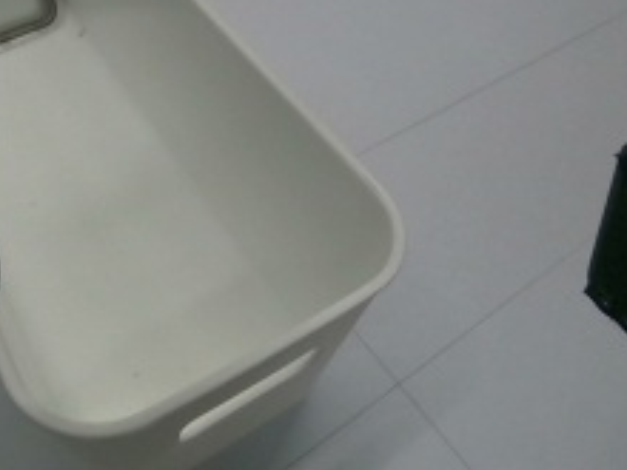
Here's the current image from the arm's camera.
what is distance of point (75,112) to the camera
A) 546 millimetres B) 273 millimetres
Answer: B
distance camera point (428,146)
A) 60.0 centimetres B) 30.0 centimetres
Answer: B
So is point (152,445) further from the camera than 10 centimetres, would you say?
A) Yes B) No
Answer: A
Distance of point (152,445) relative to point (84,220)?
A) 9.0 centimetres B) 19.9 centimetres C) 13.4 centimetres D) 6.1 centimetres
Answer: C
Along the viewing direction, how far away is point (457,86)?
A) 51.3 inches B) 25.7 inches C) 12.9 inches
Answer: C
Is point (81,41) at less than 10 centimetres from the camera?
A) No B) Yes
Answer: A
